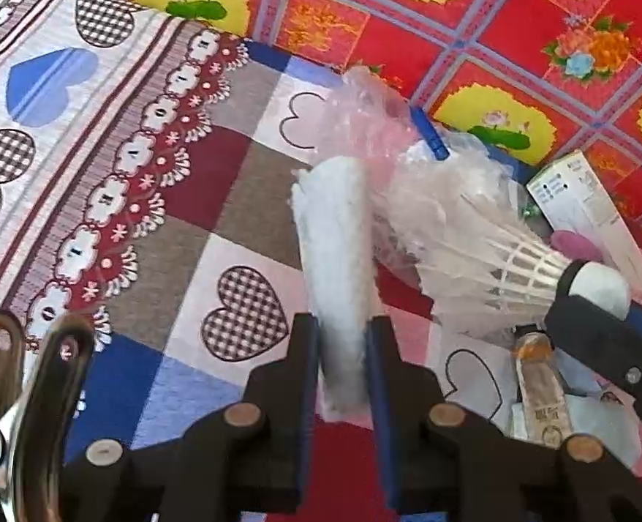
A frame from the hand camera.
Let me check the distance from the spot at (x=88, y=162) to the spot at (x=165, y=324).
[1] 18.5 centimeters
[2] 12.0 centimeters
[2] 12.0 centimeters
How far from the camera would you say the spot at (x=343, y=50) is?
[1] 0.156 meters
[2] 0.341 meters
[2] 0.341 meters
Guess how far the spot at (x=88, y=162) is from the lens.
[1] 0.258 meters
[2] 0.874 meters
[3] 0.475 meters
[1] 0.258 meters
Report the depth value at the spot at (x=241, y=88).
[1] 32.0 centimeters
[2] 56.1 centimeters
[1] 32.0 centimeters
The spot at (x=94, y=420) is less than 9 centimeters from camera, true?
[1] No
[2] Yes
[1] No
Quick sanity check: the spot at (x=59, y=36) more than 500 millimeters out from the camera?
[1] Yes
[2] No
[2] No
